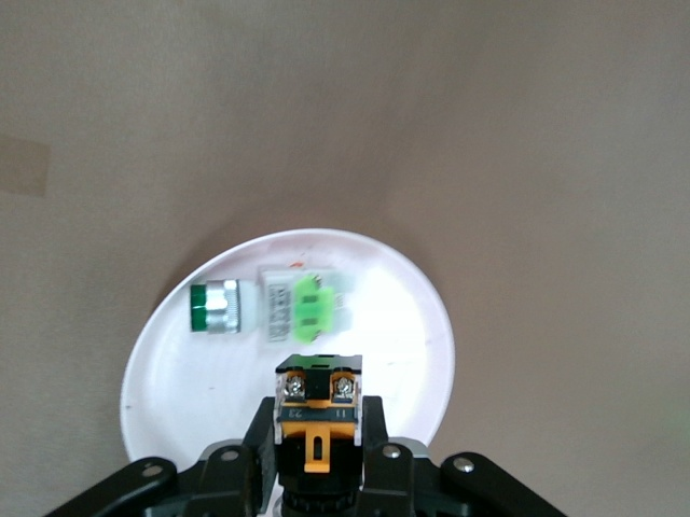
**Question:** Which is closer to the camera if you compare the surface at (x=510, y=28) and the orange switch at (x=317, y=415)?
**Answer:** The orange switch at (x=317, y=415), I think.

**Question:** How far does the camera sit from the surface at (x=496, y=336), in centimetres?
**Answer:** Looks like 29.2 centimetres.

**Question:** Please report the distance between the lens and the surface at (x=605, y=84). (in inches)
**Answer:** Around 10.9 inches.

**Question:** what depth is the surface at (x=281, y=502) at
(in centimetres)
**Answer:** Depth: 13.4 centimetres.

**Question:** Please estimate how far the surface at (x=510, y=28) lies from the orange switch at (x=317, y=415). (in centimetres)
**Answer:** Around 24.4 centimetres.

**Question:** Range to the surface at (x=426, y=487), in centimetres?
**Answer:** 10.9 centimetres.

